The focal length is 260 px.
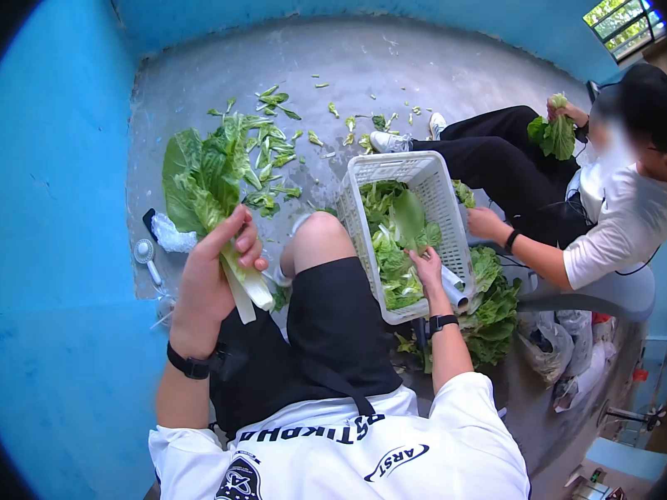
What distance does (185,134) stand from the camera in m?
0.258

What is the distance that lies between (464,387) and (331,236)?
335mm

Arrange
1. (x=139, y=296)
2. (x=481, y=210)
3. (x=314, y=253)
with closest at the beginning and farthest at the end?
(x=314, y=253), (x=481, y=210), (x=139, y=296)

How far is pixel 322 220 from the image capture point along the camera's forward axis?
44.9cm

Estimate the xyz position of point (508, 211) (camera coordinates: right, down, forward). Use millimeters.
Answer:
(603, -133, 728)

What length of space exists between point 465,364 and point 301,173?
35.76 inches

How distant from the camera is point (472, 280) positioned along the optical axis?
77.3 centimetres

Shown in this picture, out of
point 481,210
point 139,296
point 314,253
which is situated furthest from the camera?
point 139,296

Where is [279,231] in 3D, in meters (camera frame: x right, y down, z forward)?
(-0.214, -0.074, 0.997)

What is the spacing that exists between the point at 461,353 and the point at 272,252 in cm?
75.6

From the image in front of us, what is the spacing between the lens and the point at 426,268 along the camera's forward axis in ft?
1.879

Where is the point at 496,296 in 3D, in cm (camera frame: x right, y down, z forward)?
(57.3, 16.3, 76.0)

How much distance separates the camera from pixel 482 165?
0.715m

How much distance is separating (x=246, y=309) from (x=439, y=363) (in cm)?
37.2

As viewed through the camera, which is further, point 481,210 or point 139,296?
point 139,296

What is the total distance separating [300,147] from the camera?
1.040 meters

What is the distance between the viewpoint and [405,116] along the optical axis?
1141 millimetres

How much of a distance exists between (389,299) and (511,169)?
0.614 m

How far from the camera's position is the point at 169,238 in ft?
2.791

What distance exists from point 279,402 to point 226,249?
0.998 ft

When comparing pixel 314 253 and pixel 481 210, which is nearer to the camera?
pixel 314 253

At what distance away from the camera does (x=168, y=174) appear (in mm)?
270
